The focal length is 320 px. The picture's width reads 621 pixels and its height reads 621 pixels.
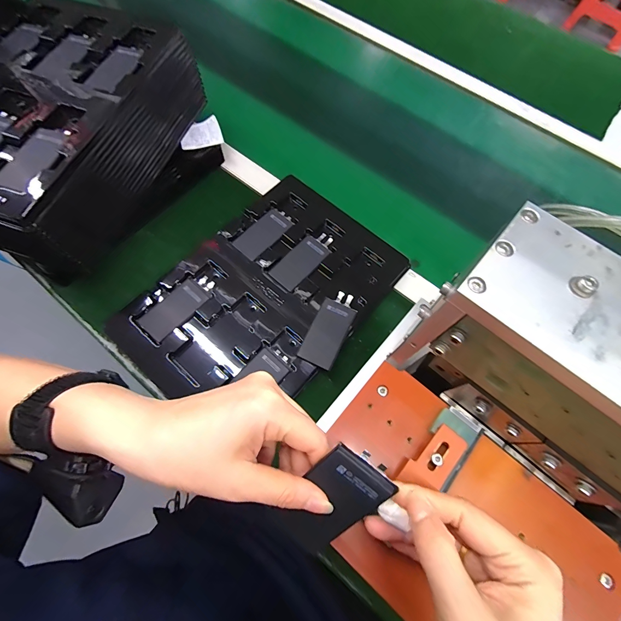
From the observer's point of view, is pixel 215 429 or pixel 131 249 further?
pixel 131 249

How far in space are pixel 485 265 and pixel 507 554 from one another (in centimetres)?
14.4

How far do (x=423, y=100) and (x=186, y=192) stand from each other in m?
0.521

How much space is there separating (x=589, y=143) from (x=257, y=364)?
27.84 inches

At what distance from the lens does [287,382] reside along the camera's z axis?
0.373 metres

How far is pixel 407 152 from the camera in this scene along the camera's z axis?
70.8 cm

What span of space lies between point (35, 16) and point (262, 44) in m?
0.481

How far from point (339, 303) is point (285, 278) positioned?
0.080 m

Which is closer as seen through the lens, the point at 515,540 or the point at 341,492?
the point at 515,540

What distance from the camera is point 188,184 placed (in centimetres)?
50.1

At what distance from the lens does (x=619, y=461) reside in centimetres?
17.8

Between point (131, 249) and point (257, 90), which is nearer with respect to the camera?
point (131, 249)

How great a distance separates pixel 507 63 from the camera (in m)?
0.725

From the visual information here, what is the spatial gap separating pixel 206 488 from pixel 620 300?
0.239m

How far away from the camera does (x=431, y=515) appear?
0.558ft

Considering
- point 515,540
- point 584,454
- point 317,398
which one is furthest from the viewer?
point 317,398

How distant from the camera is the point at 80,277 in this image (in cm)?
43.9

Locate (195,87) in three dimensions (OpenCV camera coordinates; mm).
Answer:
(-166, -323, 468)

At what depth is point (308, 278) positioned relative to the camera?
0.435 metres

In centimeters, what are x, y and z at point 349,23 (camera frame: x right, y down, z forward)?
(9.3, -68.4, 76.9)

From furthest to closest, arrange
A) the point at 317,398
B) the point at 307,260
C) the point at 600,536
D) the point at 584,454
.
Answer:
the point at 307,260 → the point at 317,398 → the point at 600,536 → the point at 584,454

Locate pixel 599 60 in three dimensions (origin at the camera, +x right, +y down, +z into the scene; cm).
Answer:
(64.2, -55.5, 71.9)

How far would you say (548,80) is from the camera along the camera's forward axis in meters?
0.686
